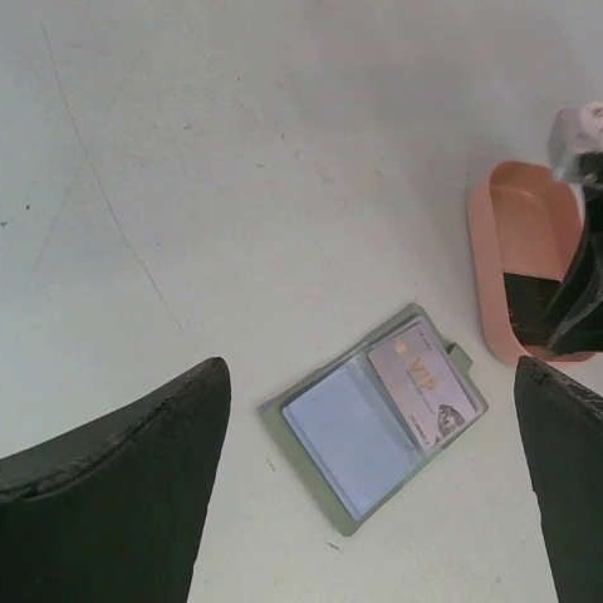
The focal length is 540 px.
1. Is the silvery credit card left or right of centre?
right
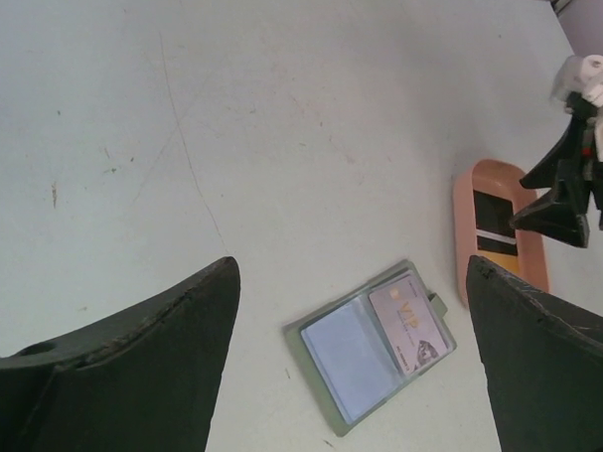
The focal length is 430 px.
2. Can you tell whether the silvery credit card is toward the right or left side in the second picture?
right
